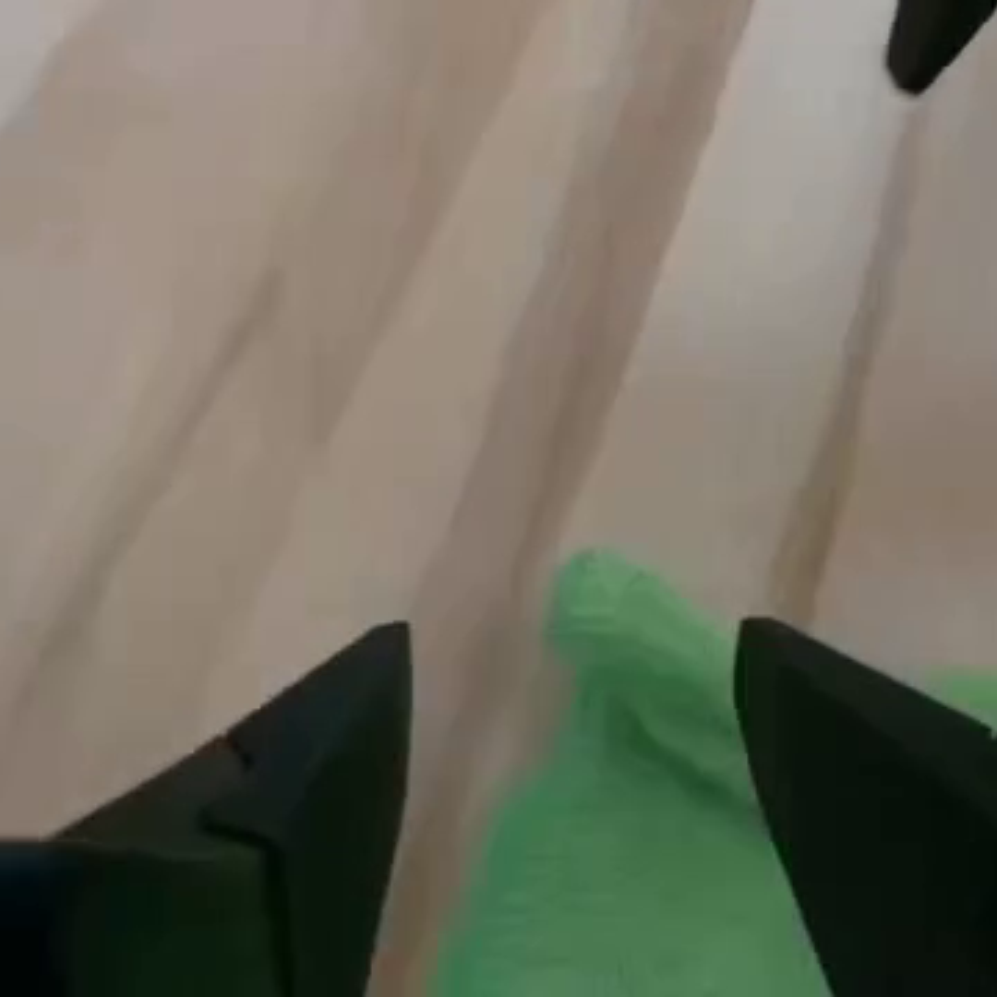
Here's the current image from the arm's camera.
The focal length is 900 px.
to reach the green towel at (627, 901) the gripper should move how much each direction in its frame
1.1 cm to the right / 5.2 cm down / 1.4 cm forward
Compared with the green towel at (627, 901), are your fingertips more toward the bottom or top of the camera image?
top
